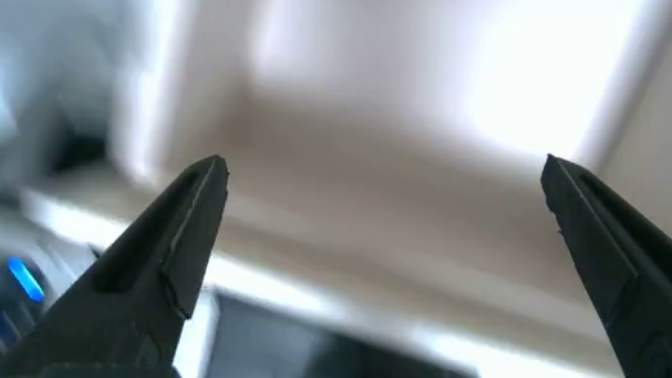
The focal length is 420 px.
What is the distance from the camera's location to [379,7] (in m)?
0.363

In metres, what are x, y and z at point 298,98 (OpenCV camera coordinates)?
(-0.034, -0.085, 0.395)

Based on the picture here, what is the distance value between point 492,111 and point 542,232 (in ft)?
0.414

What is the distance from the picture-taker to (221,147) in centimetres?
37.7

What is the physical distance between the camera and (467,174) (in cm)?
39.4

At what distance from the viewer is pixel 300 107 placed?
39.7 centimetres

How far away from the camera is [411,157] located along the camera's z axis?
15.63 inches

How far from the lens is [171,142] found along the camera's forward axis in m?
0.291

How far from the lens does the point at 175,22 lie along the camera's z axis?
0.247 m

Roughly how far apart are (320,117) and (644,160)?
0.268 metres

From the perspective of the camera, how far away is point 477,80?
37.1cm

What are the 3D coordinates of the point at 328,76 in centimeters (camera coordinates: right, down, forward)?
(-0.7, -10.4, 38.7)

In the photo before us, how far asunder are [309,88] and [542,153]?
0.739ft

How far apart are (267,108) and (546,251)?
290 mm

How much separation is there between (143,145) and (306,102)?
163 mm

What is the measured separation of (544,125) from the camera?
0.373 meters

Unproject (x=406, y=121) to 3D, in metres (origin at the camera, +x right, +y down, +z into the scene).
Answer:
(0.066, -0.063, 0.388)
